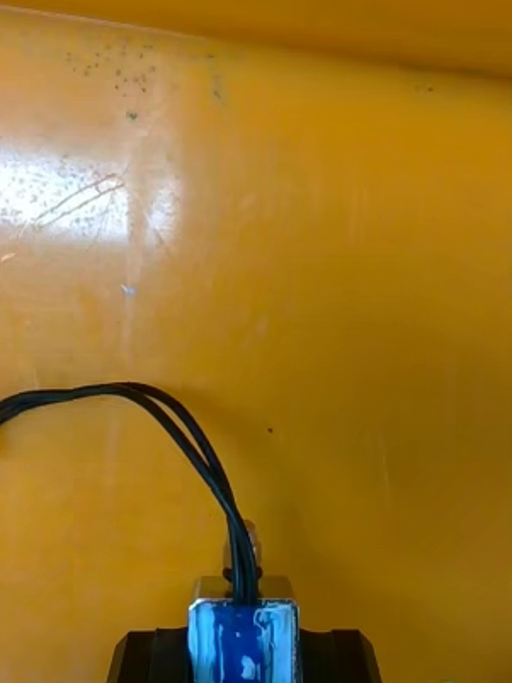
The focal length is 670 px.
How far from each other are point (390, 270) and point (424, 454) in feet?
0.112

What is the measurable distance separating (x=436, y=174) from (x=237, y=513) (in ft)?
0.229

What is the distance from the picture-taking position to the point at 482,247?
0.122 meters

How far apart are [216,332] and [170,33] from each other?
5.4 centimetres

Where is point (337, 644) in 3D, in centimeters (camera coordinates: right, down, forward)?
(1.2, 4.5, 9.8)

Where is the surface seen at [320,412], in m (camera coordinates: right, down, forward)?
(0.012, 0.013, 0.122)

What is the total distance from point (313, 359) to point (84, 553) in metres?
0.055

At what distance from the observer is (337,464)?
4.83 inches

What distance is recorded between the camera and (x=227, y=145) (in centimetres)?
12.0

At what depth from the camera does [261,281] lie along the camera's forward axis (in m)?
0.121

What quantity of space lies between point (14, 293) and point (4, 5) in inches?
2.01

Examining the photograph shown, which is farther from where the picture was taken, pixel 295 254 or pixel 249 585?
pixel 295 254

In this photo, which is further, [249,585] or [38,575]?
[38,575]

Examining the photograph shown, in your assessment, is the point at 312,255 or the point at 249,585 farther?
the point at 312,255

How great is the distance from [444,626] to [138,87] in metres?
0.113

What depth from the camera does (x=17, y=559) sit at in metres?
0.121

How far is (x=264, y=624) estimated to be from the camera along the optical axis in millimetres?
96

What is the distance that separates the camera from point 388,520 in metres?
0.123

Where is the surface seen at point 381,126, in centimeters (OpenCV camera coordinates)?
(2.3, -3.9, 12.1)

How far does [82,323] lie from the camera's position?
120 mm

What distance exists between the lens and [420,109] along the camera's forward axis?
12.1 centimetres
